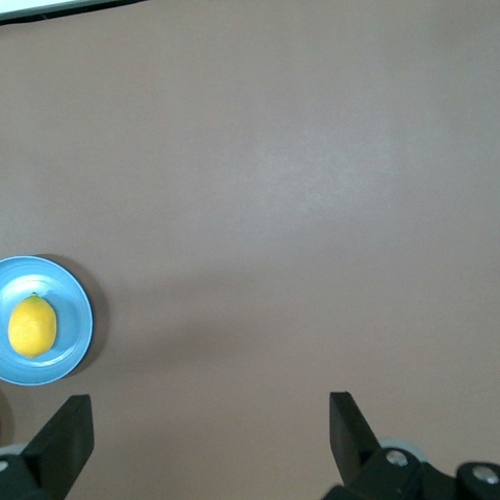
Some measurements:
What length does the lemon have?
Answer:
approx. 9.1 cm
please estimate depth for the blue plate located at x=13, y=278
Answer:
approx. 61.5 cm
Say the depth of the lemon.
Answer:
approx. 56.4 cm
